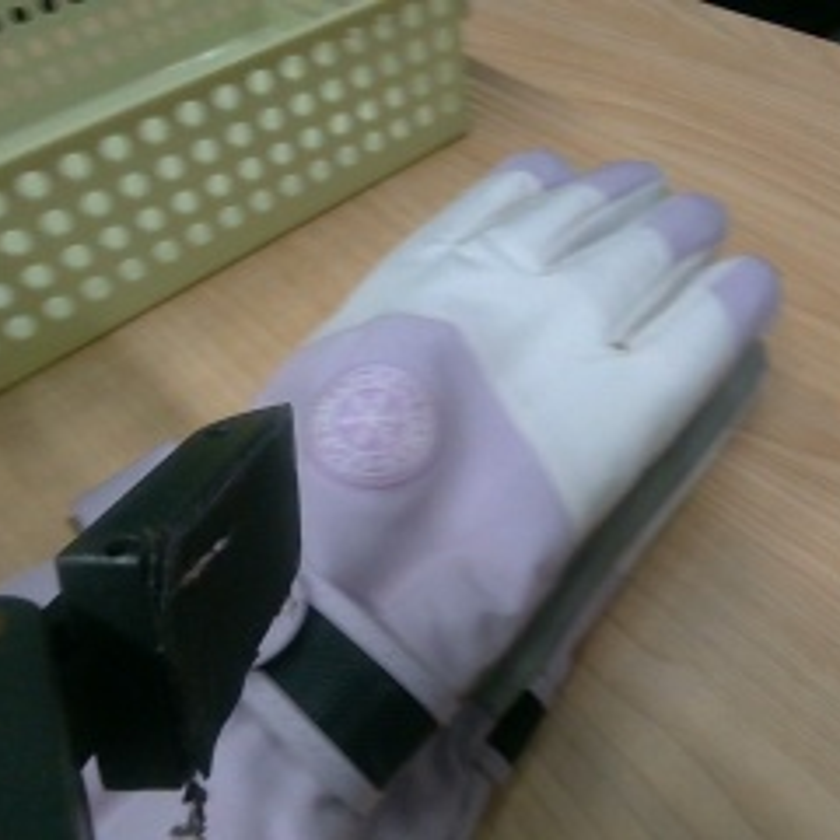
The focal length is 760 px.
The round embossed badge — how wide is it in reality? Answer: About 0.027 m.
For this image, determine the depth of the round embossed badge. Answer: It's 0.165 m away.
